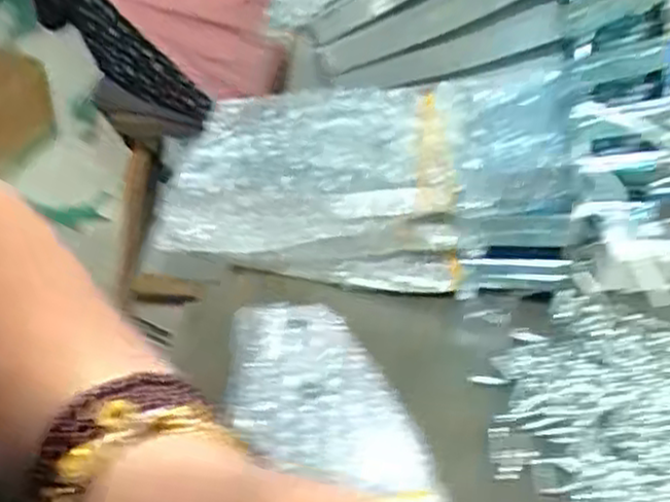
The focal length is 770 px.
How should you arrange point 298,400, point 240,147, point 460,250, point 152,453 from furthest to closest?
1. point 240,147
2. point 460,250
3. point 298,400
4. point 152,453

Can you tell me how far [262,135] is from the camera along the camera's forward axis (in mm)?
350

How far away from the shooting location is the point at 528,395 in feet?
1.000

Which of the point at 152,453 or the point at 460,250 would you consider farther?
the point at 460,250

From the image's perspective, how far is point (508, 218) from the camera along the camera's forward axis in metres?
0.301

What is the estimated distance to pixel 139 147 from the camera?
3.562 feet

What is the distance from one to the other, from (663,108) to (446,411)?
0.176 meters

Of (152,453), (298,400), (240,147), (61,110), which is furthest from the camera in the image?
(61,110)

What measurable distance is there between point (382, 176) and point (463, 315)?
0.257 feet

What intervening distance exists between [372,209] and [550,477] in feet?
0.400

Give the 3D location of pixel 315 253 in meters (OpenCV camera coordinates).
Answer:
(-0.008, 0.001, 0.331)

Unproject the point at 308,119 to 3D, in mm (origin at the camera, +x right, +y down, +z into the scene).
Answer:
(-12, -57, 343)

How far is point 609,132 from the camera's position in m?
0.346

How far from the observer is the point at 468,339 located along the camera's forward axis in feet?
1.084

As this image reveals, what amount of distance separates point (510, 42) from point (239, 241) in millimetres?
145

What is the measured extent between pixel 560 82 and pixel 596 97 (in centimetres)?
1.9

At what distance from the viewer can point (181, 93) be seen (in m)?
0.947

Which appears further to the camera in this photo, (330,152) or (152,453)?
(330,152)

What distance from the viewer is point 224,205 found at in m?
0.328

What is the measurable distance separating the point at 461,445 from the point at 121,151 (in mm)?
1540

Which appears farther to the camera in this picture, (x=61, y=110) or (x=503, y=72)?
(x=61, y=110)

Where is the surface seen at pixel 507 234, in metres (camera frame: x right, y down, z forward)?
(0.070, -0.007, 0.310)

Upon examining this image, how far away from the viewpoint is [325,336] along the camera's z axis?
0.989 ft
